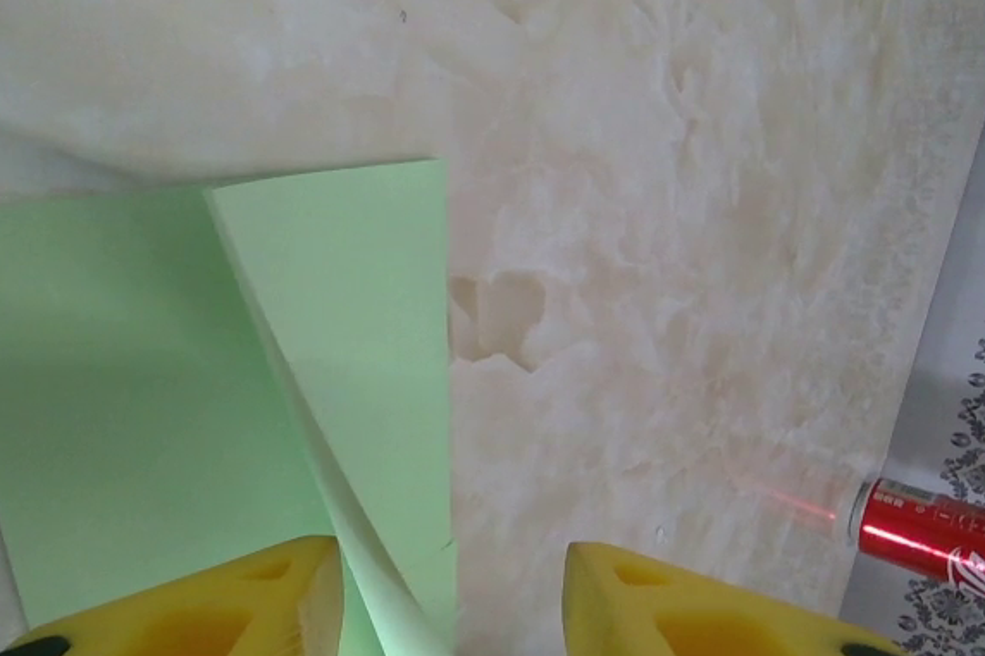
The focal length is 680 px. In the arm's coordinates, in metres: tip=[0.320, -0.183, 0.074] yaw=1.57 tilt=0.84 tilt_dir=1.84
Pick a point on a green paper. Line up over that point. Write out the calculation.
Green paper: pixel (140, 433)
Spot straight below the gripper: (230, 445)
Offset right in the image ~ -0.017 m
Offset up in the image ~ 0.007 m
Image right, in the arm's axes = (cos(yaw), sin(yaw)) = (cos(1.57), sin(1.57)) = (0.001, 1.000)
Image up, in the arm's axes = (-sin(yaw), cos(yaw)) = (-1.000, 0.001)
Move = offset right * image right + offset up * image up = -0.017 * (0.001, 1.000) + 0.007 * (-1.000, 0.001) = (-0.007, -0.017) m
Goal = tip + move = (0.320, -0.183) + (-0.007, -0.017) = (0.313, -0.200) m
Length of the move = sqrt((-0.007)**2 + (-0.017)**2) = 0.018 m
Already lined up (within 0.02 m)? 0.018 < 0.02, so yes
